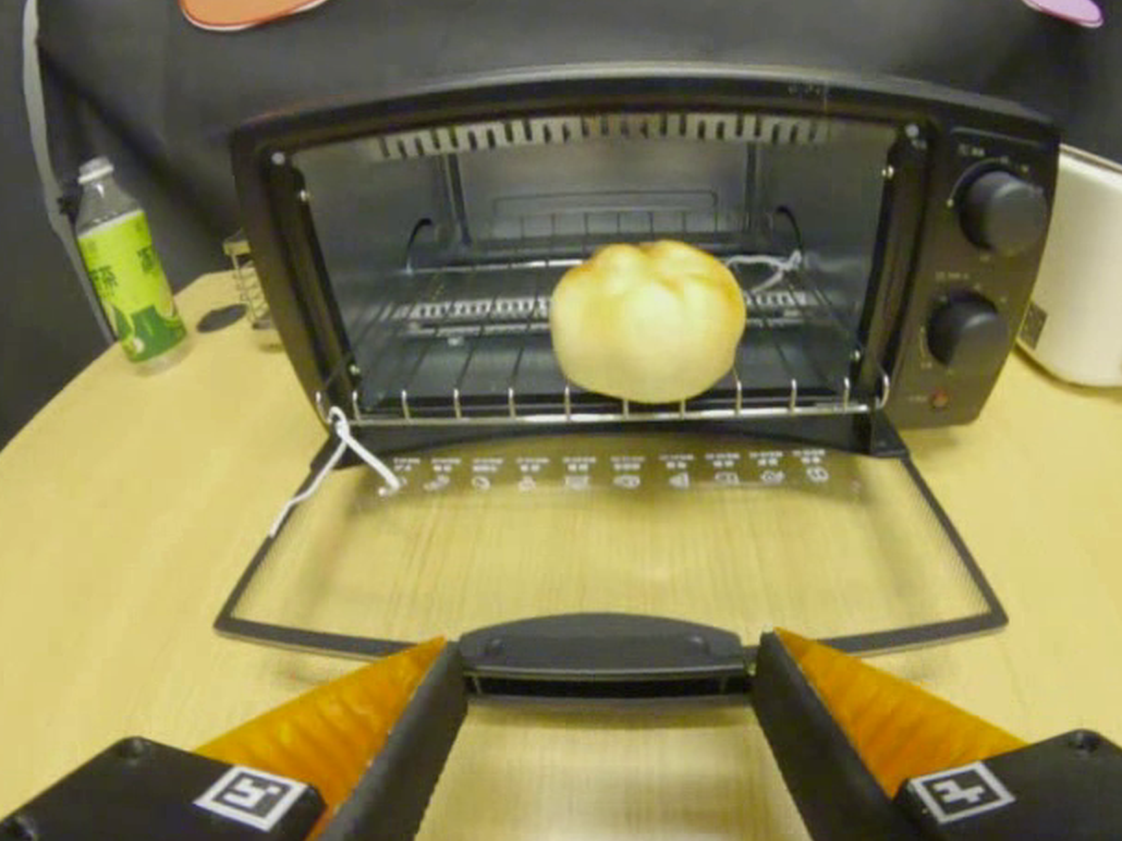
[INFO] farther from camera (the pale round bun at pixel x=644, y=320 vs the green-labelled bottle at pixel x=128, y=267): the green-labelled bottle
[INFO] the pale round bun at pixel x=644, y=320 width (real): 6.9 cm
[INFO] sensor-to-black toaster oven at pixel x=851, y=106 distance: 16.9 cm
